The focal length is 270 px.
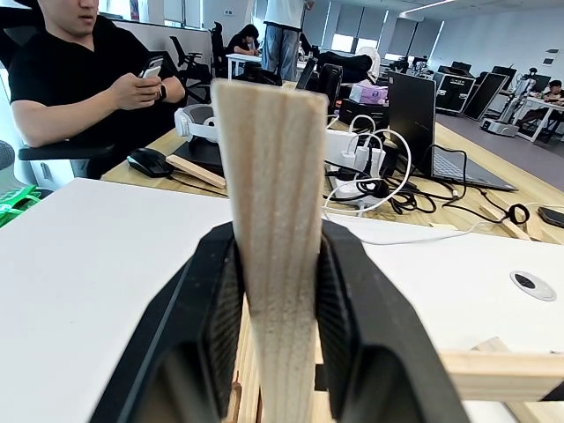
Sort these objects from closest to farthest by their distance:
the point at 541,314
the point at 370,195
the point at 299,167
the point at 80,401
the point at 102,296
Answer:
the point at 299,167 → the point at 80,401 → the point at 102,296 → the point at 541,314 → the point at 370,195

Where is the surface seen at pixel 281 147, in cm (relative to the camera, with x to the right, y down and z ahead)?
(0.0, -1.7, 6.4)

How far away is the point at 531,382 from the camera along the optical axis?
13.8 centimetres

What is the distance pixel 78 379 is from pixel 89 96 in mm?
893

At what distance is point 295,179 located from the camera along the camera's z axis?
0.218 ft

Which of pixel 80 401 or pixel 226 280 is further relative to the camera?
pixel 80 401

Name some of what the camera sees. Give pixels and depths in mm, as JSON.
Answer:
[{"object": "wooden leg", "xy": [269, 175], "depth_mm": 66}]

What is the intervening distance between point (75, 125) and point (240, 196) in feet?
3.04

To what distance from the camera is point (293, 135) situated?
6.3 centimetres

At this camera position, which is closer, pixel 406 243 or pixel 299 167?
pixel 299 167

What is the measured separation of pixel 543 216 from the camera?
60.7cm

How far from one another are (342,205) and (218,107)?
1.604ft

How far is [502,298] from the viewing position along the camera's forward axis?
1.191 feet

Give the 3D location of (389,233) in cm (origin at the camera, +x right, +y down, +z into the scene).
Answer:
(18.9, 2.8, 46.0)

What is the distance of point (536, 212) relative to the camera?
62.6 cm

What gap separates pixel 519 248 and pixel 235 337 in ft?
1.94

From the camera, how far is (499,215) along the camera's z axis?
1.898 ft

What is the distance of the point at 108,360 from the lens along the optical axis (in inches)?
9.10
